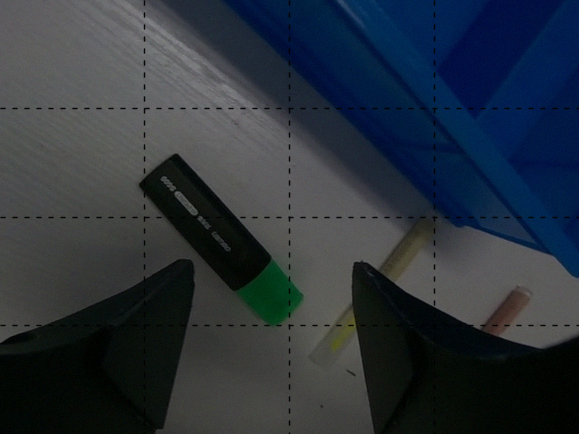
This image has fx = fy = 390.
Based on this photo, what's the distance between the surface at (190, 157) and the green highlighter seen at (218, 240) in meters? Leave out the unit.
0.044
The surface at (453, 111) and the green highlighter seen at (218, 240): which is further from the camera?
green highlighter seen at (218, 240)
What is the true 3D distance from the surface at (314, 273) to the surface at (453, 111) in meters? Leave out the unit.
0.126
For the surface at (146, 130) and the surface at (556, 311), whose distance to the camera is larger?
surface at (556, 311)
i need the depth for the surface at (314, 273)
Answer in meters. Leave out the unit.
0.232
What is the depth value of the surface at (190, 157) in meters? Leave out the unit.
0.194
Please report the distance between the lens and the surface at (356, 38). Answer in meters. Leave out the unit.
0.131
